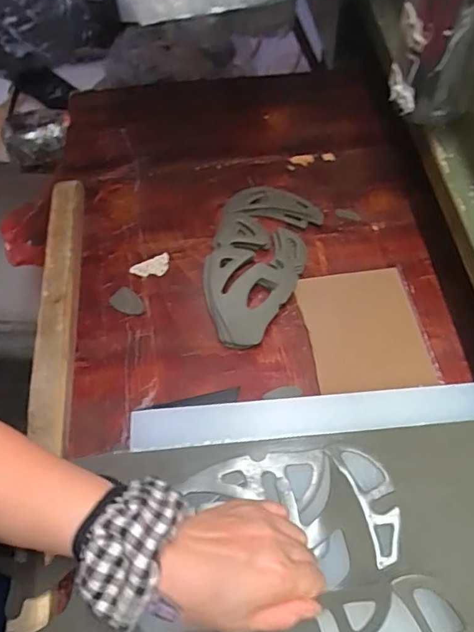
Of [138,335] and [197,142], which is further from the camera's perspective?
[197,142]

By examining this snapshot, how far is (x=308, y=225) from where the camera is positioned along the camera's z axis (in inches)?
23.22

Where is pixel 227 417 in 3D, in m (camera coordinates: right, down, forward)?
(-0.007, 0.089, 0.420)

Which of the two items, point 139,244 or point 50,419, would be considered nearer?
point 50,419

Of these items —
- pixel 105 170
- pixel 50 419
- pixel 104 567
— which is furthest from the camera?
pixel 105 170

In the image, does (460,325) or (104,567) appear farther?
(460,325)

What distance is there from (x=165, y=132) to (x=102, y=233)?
0.596ft

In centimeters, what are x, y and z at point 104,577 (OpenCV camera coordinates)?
(-7.9, 15.7, 28.7)

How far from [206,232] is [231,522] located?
36.2 centimetres

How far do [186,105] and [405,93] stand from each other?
13.53 inches

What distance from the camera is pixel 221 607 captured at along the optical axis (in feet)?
0.922

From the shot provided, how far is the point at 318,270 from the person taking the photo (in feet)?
1.827

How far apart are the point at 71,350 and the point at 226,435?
19.3 centimetres

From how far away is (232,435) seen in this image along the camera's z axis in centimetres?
41.0

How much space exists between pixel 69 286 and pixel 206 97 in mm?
362

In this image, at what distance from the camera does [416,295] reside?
1.756 ft

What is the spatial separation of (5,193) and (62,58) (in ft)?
1.478

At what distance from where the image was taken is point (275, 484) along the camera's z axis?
384 millimetres

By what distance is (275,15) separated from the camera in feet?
2.593

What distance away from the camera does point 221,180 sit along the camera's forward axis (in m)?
0.638

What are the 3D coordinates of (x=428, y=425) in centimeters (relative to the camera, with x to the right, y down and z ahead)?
(16.1, 9.4, 40.6)

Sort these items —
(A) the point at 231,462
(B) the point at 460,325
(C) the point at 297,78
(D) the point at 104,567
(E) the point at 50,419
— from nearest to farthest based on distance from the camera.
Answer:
(D) the point at 104,567
(A) the point at 231,462
(E) the point at 50,419
(B) the point at 460,325
(C) the point at 297,78

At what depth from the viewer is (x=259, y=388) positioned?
480mm
